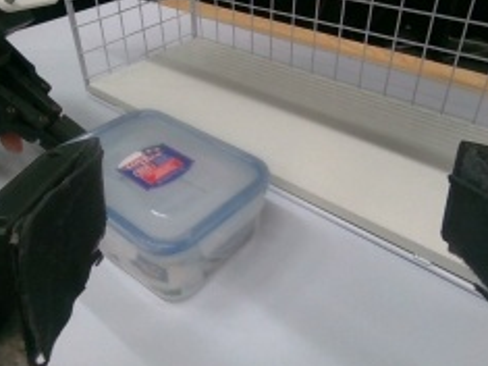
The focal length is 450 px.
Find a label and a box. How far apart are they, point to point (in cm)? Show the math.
Label: at (154, 165), depth ≈ 26.8 cm
Box: at (185, 184), depth ≈ 25.3 cm
Difference across the image ≈ 2.2 cm
Depth difference = 26.8 - 25.3 = 1.5 cm
Distance = sqrt(difference across the image^2 + depth difference^2) = sqrt(2.2^2 + 1.5^2) = 2.7 cm
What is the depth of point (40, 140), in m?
0.31
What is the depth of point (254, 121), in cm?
37.9
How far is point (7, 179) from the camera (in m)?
0.34
